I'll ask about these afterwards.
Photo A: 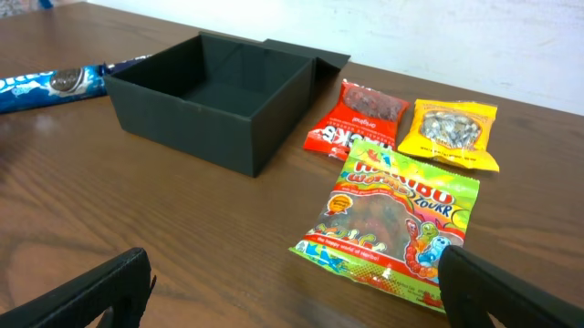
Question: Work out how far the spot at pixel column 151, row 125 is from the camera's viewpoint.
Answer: Approx. 13.9 inches

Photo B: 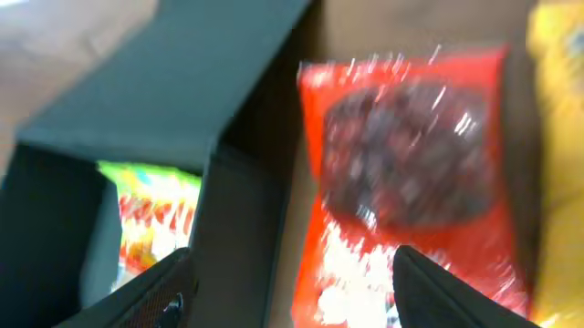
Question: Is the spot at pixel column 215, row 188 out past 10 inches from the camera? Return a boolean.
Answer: False

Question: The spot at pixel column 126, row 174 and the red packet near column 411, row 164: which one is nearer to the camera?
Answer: The red packet near column 411, row 164

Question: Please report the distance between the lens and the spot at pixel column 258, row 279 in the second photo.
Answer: Approx. 7.1 inches

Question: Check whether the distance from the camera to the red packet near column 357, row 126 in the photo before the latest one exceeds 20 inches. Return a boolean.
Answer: False

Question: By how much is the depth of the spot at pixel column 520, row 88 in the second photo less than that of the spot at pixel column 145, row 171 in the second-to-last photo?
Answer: 7.0 inches

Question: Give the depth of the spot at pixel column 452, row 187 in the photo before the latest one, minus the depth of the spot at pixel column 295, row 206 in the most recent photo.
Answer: 4.7 inches

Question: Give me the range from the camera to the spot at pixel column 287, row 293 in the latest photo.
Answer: Approx. 7.4 inches

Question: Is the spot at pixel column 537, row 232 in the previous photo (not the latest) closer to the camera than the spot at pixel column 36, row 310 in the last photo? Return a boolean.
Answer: False

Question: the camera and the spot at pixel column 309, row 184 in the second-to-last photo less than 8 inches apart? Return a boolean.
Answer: False

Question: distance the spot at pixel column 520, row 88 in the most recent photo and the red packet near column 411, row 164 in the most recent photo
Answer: Approx. 3.1 inches

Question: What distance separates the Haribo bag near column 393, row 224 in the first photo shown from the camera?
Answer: Approx. 10.8 inches

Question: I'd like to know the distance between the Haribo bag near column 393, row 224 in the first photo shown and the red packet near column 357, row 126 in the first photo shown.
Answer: Approx. 5.8 inches

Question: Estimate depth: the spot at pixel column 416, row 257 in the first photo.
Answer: Approx. 9.9 inches

